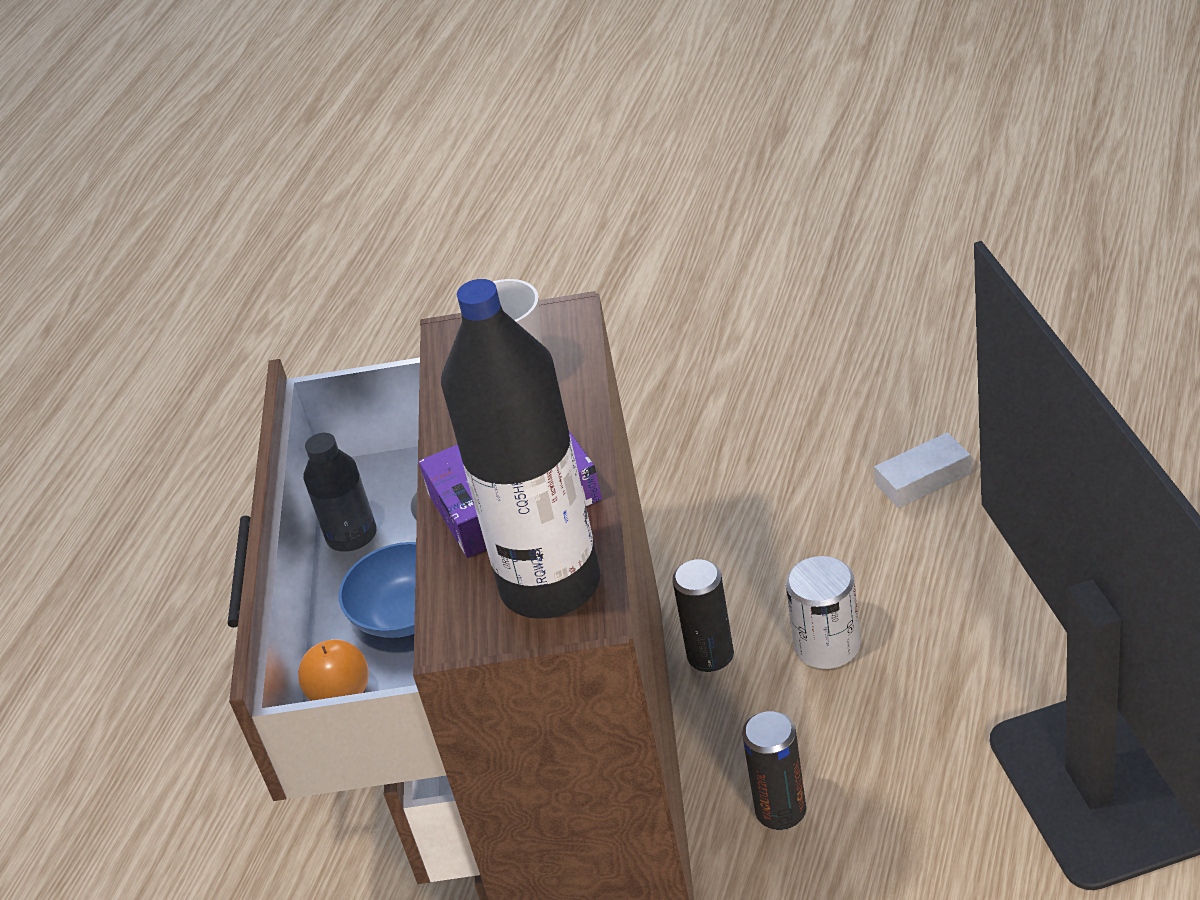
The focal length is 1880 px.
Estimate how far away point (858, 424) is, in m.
2.362
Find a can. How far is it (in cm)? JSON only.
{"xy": [823, 612], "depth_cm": 200.9}
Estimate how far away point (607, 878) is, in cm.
174.3
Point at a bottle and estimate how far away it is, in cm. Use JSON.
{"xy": [518, 459], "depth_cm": 144.8}
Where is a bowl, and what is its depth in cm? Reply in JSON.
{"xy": [382, 591], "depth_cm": 182.3}
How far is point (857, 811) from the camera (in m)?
1.929
